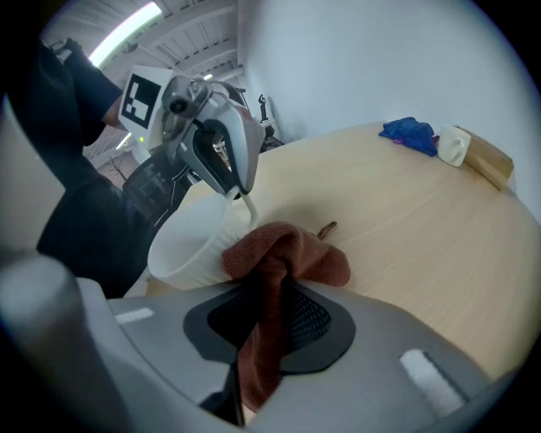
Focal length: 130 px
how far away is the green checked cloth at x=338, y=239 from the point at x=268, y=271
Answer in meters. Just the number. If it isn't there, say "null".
null
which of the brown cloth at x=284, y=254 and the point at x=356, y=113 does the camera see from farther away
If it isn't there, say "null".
point at x=356, y=113
